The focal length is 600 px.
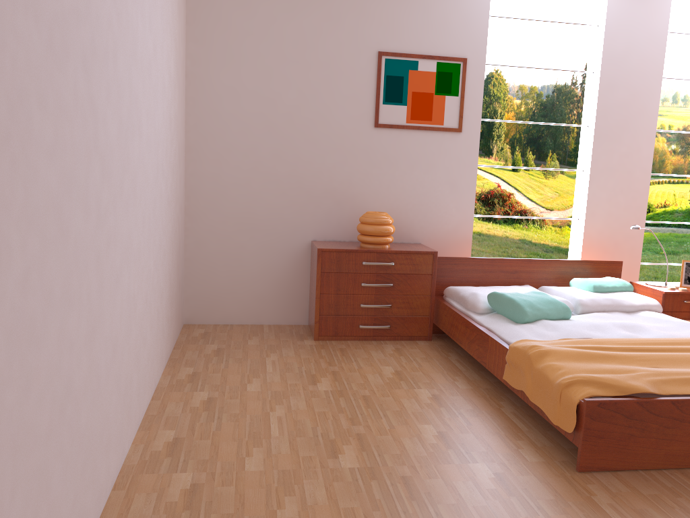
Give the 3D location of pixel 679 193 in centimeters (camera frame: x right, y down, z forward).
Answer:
(363, -71, 649)

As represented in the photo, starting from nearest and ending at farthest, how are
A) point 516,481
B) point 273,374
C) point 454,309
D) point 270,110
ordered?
point 516,481 < point 273,374 < point 454,309 < point 270,110

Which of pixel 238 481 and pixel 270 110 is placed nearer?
pixel 238 481

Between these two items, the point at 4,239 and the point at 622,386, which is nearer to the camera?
the point at 4,239

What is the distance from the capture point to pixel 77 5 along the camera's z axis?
1.54 metres

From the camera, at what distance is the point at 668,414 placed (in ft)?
7.74

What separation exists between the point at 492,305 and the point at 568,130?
3739 millimetres

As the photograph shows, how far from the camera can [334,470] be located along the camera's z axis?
89.3 inches

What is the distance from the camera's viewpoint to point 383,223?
4.00 m

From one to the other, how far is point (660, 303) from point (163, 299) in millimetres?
3094

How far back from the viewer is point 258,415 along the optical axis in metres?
2.74

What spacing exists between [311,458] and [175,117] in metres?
2.19

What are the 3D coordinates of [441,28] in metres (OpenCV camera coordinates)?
(0.68, -1.62, 4.20)

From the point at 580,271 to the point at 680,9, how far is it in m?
3.75

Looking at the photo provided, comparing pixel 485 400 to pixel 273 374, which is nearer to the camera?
pixel 485 400

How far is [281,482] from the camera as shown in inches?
85.1

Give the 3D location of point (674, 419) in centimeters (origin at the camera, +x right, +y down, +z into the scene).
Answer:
(131, 64, 237)

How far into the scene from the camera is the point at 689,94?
634 cm

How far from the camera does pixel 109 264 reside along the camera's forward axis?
1.96 m

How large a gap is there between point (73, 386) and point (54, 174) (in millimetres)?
570

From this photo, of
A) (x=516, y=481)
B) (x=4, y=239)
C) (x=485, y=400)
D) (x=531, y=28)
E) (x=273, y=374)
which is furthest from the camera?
(x=531, y=28)

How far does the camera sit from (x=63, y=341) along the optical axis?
4.89 feet

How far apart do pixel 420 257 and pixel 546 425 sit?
152cm
